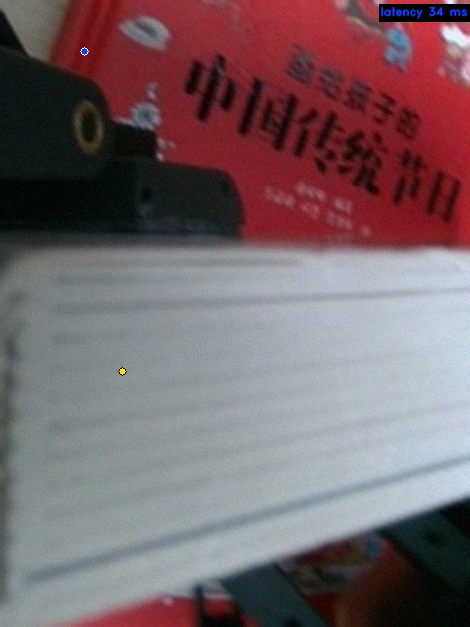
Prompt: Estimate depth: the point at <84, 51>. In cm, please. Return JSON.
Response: {"estimate_cm": 14.5}

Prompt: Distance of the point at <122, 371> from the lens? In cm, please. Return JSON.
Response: {"estimate_cm": 4.9}

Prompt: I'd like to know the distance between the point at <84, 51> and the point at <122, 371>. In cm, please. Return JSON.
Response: {"estimate_cm": 11.9}

